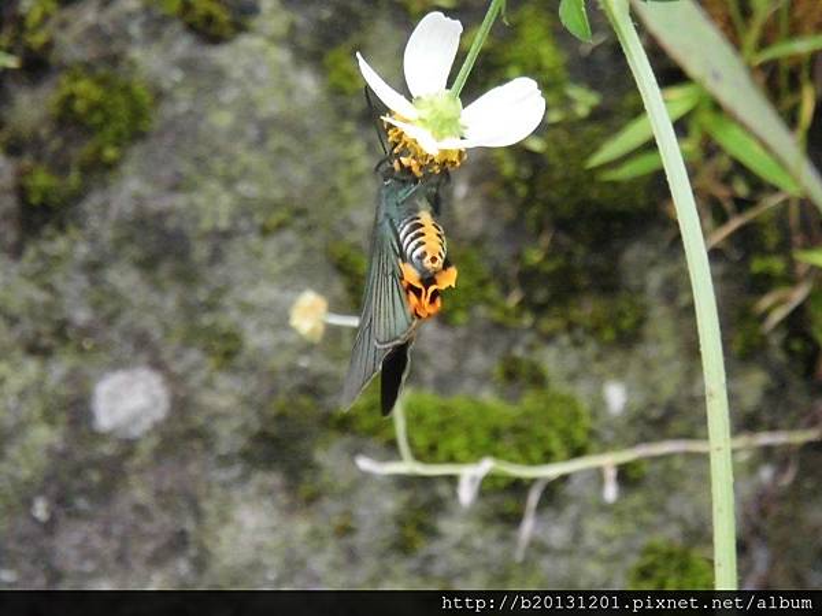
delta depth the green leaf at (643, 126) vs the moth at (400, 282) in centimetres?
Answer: around 10.4 centimetres
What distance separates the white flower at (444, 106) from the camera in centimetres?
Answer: around 25.8 centimetres
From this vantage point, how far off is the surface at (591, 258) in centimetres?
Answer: around 36.9 centimetres
